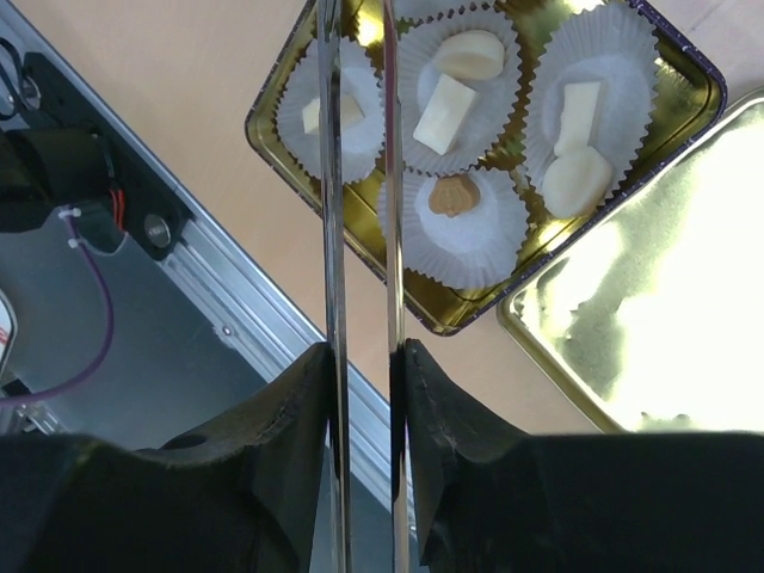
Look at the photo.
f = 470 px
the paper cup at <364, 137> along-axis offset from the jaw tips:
6.1 inches
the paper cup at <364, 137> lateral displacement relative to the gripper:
0.2 inches to the left
